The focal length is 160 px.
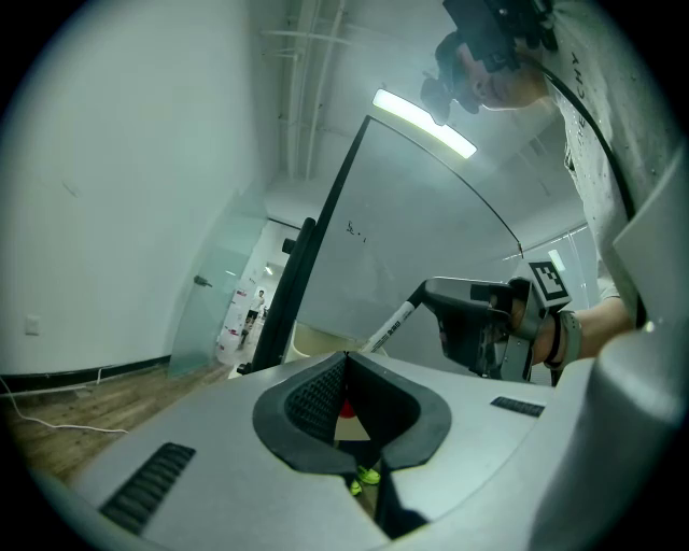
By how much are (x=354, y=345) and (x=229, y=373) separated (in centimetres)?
248.5

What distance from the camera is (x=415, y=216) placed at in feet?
1.262

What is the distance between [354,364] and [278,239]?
9.452ft

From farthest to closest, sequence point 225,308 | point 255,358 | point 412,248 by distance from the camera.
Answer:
1. point 225,308
2. point 412,248
3. point 255,358

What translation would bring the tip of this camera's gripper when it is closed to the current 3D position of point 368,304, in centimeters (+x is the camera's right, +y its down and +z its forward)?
(3.5, -0.1, 17.0)

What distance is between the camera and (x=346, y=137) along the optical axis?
6.800 ft

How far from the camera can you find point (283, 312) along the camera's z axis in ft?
0.731

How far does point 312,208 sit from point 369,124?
7.828 ft

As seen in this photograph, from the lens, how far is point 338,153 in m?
2.322

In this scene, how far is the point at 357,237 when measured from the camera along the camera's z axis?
30.5 cm

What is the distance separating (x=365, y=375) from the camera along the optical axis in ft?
0.279

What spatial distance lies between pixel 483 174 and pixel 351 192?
10.508 feet

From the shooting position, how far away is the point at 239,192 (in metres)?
1.659

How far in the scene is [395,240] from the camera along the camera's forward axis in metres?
0.338

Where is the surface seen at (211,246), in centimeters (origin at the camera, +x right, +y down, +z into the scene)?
(-142.2, -29.3, 145.5)

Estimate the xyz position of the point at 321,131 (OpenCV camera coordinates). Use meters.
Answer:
(-0.349, -2.201, 2.025)

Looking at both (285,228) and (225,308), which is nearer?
(225,308)

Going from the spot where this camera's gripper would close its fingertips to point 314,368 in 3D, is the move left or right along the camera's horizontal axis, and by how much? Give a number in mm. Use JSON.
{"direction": "left", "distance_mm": 24}

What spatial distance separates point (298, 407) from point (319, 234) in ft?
0.827

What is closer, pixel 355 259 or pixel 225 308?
pixel 355 259

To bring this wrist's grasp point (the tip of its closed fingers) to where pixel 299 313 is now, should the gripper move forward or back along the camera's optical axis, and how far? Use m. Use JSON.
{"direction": "forward", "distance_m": 0.126}

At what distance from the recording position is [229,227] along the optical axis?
168.1 centimetres

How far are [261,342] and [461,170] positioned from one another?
10.820 feet

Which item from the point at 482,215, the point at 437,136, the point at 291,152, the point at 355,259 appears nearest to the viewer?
the point at 355,259

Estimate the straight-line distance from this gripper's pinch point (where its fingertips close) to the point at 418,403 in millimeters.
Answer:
61

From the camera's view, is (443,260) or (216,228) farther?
(216,228)

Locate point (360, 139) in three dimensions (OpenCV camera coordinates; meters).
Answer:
(0.048, -0.399, 0.399)
